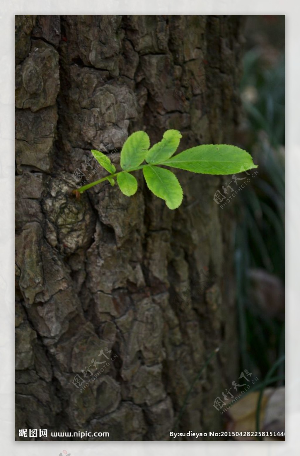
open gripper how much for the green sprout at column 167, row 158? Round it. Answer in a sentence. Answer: The width across the green sprout at column 167, row 158 works out to 5 centimetres.
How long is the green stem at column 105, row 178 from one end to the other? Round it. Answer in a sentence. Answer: Lengthwise, the green stem at column 105, row 178 comes in at around 5 centimetres.
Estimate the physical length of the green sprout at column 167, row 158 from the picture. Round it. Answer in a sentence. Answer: The actual length of the green sprout at column 167, row 158 is close to 12 centimetres.
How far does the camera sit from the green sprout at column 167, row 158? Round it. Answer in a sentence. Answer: The camera is separated from the green sprout at column 167, row 158 by 40 centimetres.
